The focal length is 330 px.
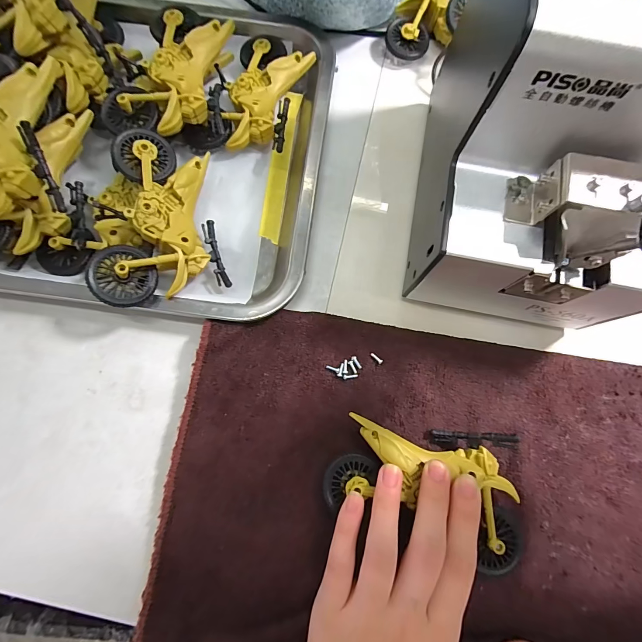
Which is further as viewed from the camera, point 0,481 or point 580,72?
point 0,481

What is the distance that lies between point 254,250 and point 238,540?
0.192 meters

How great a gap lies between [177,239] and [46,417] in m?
0.146

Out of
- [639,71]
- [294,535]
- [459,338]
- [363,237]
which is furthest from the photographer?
[363,237]

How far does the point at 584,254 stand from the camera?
0.166 m

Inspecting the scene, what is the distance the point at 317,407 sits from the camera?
0.725 ft

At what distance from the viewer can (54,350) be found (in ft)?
0.760

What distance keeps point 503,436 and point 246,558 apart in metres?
0.169

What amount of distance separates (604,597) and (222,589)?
0.227 meters

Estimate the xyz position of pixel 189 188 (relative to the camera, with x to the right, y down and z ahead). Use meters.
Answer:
(-0.090, -0.091, 0.228)

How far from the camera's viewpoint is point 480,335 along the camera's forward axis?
0.235m

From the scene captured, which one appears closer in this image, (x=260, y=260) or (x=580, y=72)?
(x=580, y=72)

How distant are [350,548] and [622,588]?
6.66 inches

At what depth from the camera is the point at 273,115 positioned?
0.847 feet

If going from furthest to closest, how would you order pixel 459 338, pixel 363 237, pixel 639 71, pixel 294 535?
pixel 363 237 > pixel 459 338 > pixel 294 535 > pixel 639 71

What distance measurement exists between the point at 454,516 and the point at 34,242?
11.98 inches

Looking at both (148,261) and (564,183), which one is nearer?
(564,183)

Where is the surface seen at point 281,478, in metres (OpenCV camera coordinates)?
(-0.025, 0.099, 0.210)

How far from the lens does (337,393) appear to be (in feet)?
0.735

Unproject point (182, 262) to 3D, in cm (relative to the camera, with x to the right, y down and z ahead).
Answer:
(-8.9, -3.8, 21.6)

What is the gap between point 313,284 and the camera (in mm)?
248

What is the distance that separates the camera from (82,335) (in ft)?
0.774

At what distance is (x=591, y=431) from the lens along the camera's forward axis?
8.76 inches
